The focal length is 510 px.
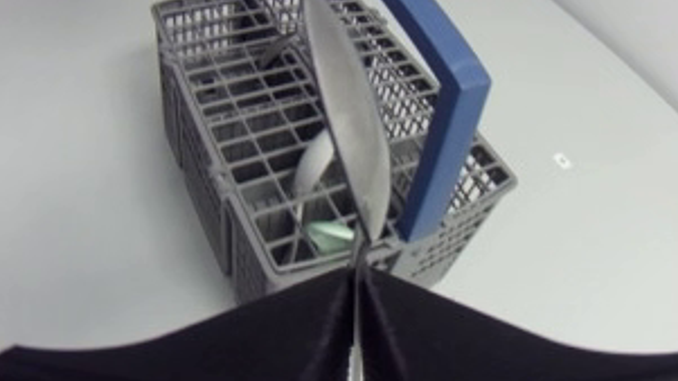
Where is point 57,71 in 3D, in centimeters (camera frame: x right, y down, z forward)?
(-27.0, -10.7, 42.6)

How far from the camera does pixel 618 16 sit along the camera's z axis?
2.023ft

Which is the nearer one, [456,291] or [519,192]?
[456,291]

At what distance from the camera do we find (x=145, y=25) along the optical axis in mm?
486

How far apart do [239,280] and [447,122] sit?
0.168 m

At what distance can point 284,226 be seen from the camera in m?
0.239

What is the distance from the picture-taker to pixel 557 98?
0.534 m

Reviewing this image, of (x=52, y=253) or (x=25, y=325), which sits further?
(x=52, y=253)

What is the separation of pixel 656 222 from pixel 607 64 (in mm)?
265

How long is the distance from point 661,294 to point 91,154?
0.502m

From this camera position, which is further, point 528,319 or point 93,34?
point 93,34

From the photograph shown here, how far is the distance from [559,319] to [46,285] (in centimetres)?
37.4

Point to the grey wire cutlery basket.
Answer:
[282, 127]

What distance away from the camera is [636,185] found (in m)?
0.470

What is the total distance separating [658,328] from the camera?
0.367 m

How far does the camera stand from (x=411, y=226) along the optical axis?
22.9 cm

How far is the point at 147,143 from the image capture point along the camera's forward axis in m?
0.396

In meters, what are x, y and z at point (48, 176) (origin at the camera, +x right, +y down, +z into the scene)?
(-0.228, -0.006, 0.357)
